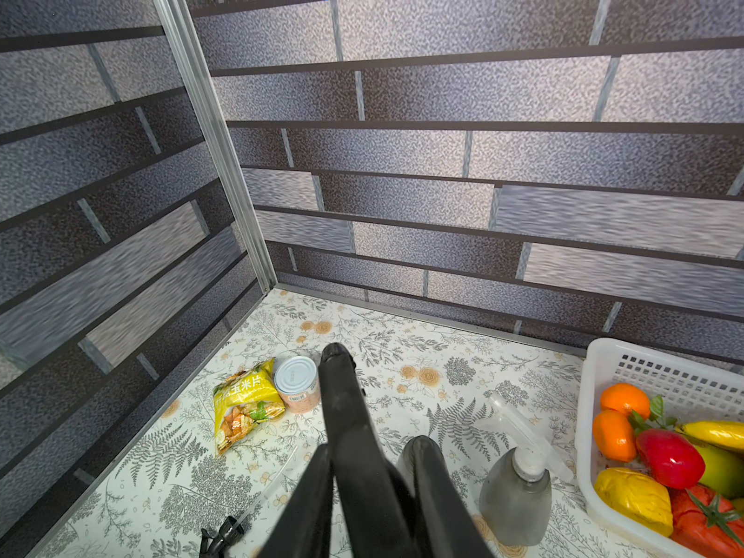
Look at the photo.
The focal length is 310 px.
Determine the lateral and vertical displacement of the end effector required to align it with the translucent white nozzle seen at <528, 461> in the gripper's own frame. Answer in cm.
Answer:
16.1cm to the right, 20.9cm down
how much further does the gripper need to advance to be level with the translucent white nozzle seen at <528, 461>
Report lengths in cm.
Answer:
roughly 14.9cm
